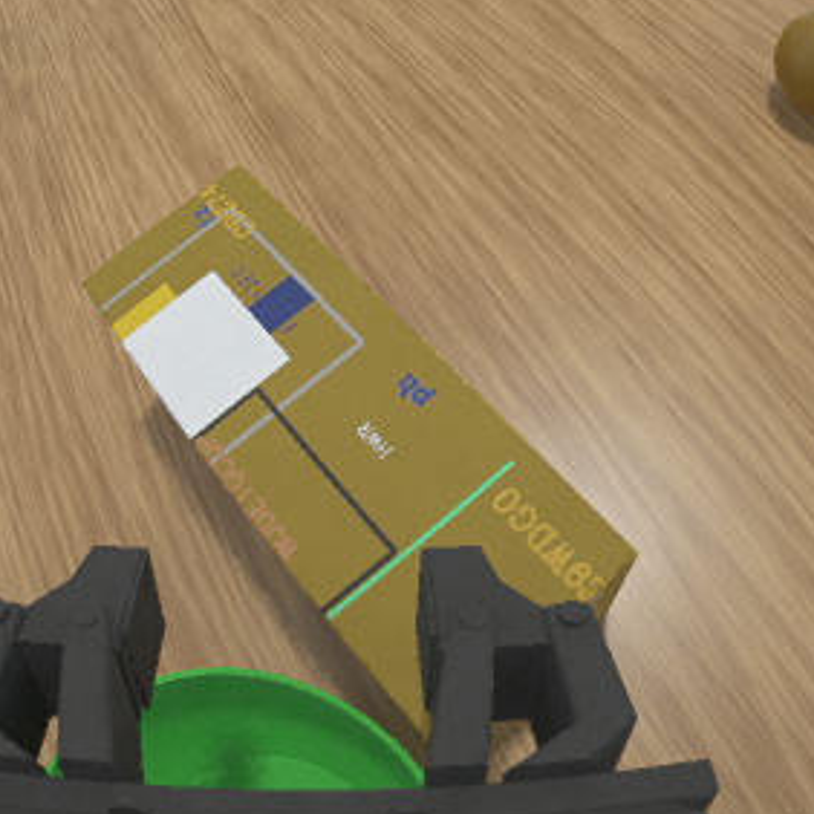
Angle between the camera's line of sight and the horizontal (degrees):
64
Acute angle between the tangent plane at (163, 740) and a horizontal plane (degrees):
55
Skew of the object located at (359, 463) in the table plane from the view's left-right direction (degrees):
50
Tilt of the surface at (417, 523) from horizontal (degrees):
0
